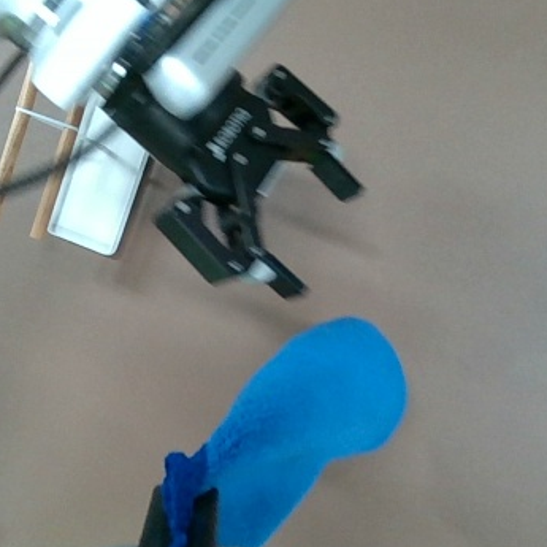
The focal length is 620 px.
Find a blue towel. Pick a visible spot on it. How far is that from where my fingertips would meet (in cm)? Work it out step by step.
Where the fingertips would meet: at (188, 523), depth ≈ 16.4 cm
Blue towel: at (328, 400), depth ≈ 19.8 cm
Ahead = object depth - fingertip depth = 19.8 - 16.4 = 3.4 cm
Right of the fingertips ≈ 4.3 cm
Down from the fingertips ≈ -2.7 cm
Distance = √(ahead² + right² + down²) = √(3.4² + 4.3² + (-2.7)²) = 6.1 cm
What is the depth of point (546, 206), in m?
0.521
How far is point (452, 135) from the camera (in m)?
0.559
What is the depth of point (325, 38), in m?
0.621
